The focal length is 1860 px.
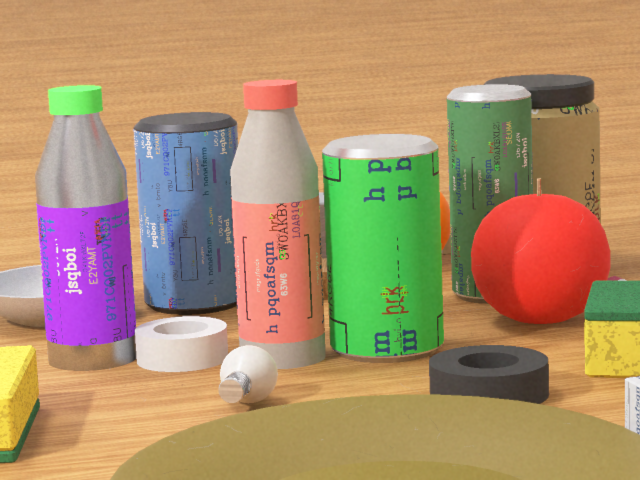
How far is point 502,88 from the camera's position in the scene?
1.171m

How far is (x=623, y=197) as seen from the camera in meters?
1.517

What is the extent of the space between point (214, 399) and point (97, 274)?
0.112m

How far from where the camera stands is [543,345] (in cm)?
107.2

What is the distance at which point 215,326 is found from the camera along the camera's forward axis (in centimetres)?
107.0

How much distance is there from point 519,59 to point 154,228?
1467mm

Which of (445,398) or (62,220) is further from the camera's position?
(62,220)

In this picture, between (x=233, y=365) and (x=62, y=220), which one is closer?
(x=233, y=365)

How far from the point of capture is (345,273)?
1.043m

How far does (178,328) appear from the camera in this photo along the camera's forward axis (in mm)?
1087

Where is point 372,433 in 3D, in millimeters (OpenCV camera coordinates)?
(25, 92, 884)

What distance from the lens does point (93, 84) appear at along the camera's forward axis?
2.484 metres

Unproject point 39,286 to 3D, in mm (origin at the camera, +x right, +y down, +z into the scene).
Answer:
(-184, 31, 1218)

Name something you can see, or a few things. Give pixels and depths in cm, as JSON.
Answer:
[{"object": "bulb", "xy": [247, 375], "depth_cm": 96.1}]

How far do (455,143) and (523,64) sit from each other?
1.366 meters

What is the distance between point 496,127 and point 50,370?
0.313 meters

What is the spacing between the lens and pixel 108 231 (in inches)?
41.26

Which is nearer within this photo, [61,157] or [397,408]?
[397,408]
